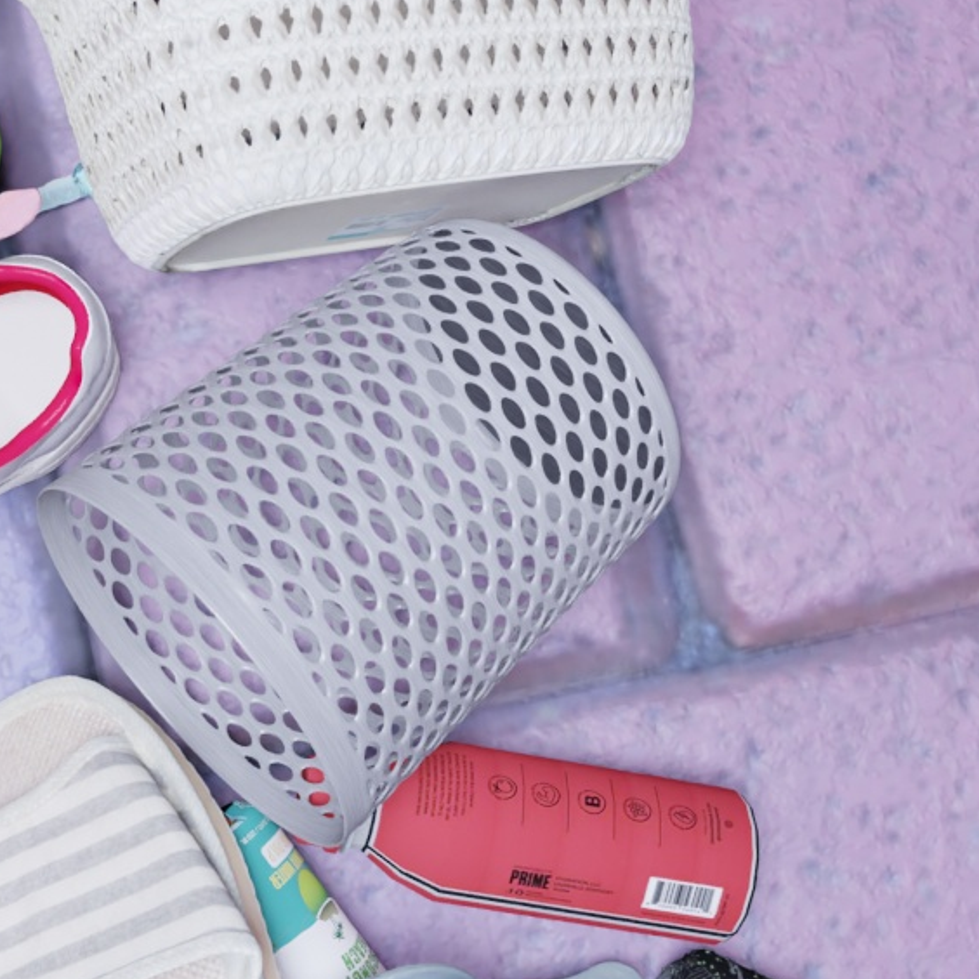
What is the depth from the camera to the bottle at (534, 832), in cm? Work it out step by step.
Edge pixels: (358, 832), (752, 896)
True size across the view ≈ 15.6 cm
Apparent size = √((752 − 358)² + (896 − 832)²) = 399 px
Focal length ≈ 1590 px
Depth = focal length × true size ÷ apparent size = 1590 × 15.6 ÷ 399 = 62.2 cm
